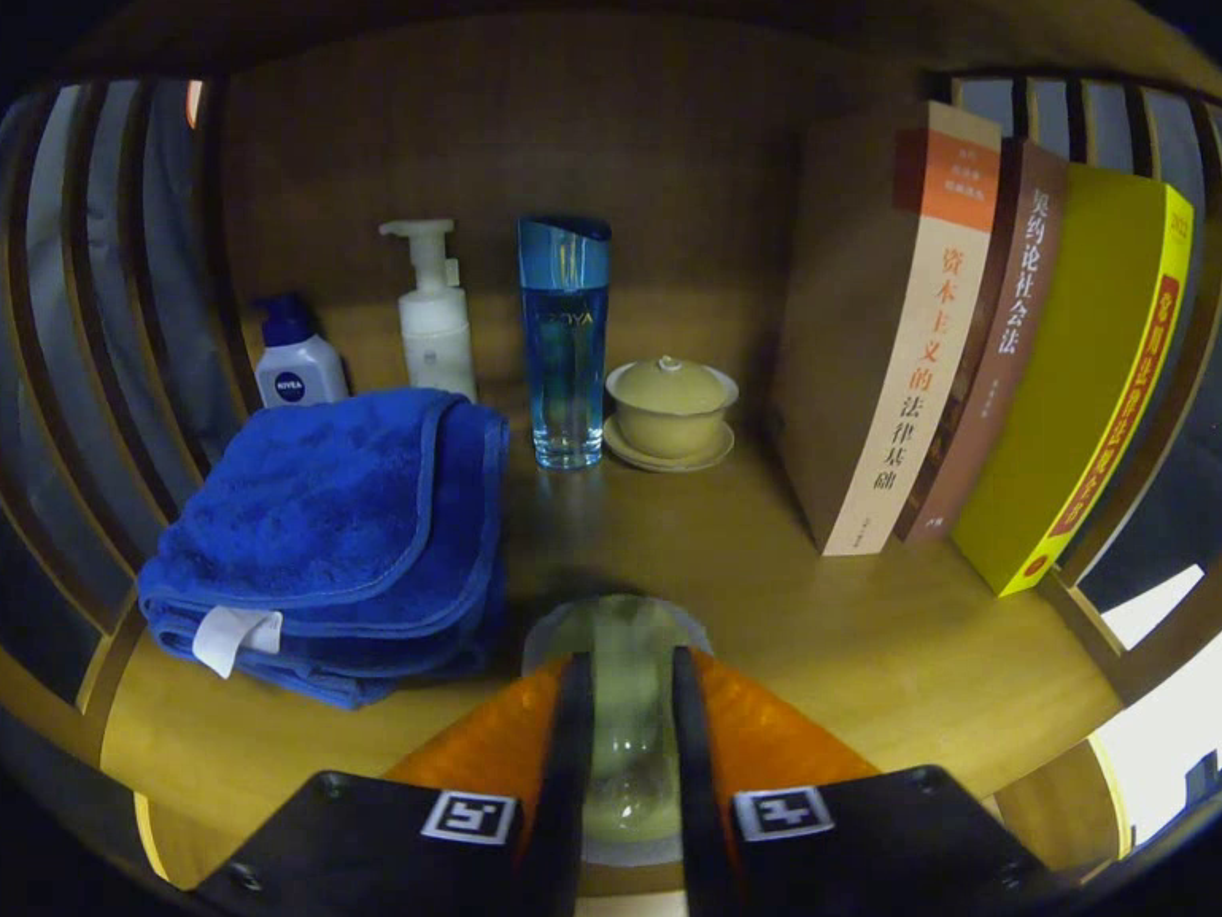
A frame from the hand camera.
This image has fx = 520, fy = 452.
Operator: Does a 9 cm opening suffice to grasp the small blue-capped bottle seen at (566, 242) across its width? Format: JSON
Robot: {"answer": true}
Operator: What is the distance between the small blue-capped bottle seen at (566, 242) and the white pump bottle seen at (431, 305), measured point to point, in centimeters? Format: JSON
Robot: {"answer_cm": 9.9}
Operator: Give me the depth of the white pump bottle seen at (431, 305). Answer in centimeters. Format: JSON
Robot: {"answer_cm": 29.2}
